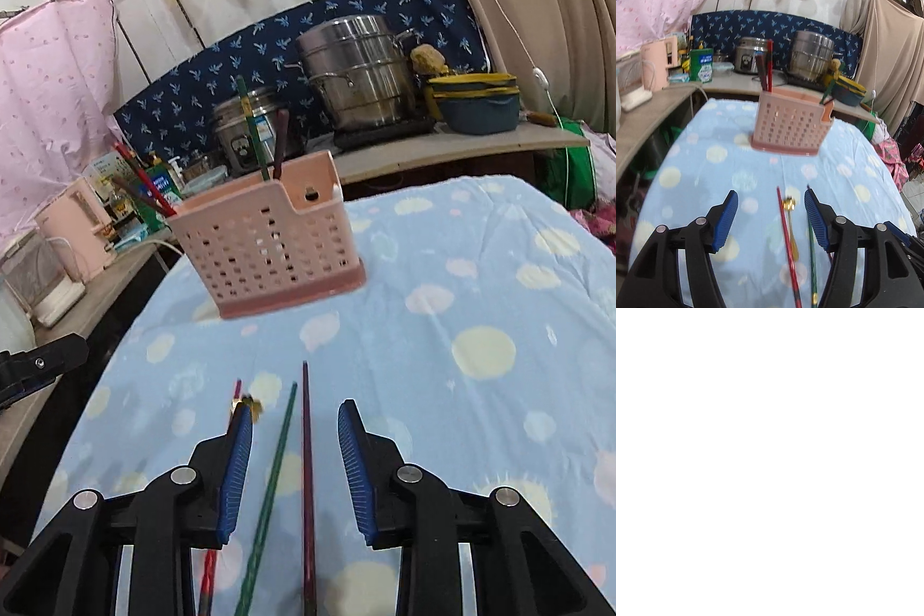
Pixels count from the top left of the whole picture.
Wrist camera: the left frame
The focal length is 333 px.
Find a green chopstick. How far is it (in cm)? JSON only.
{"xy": [272, 496], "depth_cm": 21.8}
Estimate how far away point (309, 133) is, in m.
1.103
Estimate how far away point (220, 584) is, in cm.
17.5
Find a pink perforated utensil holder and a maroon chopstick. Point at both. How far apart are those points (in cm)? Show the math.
Pink perforated utensil holder: pixel (272, 250), depth ≈ 33.9 cm
Maroon chopstick: pixel (307, 507), depth ≈ 20.3 cm
Gap across the image ≈ 20.6 cm
Depth gap = 33.9 − 20.3 = 13.6 cm
Total distance = √(gap across the image² + depth gap²) = √(20.6² + 13.6²) = 24.7 cm
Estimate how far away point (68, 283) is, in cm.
67.2
